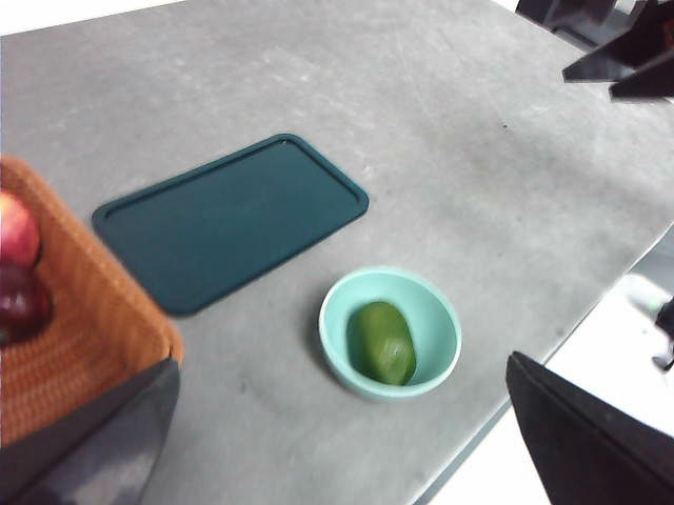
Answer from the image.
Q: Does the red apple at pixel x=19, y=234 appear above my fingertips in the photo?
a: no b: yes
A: b
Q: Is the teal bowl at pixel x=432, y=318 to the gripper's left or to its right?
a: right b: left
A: a
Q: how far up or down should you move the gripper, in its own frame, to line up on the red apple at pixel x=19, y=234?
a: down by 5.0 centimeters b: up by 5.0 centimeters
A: a
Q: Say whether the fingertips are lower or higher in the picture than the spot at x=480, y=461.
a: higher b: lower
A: a
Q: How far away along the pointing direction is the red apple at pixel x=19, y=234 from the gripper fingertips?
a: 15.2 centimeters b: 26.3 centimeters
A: b
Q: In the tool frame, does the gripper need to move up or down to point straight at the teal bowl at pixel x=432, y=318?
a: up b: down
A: b
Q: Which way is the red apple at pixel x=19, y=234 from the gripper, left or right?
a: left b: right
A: a
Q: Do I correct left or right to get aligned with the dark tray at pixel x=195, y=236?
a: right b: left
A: b
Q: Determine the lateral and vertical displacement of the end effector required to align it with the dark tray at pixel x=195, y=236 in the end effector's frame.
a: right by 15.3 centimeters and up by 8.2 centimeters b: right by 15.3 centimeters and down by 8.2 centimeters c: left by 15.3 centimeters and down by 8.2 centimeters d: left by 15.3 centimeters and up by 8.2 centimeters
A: c
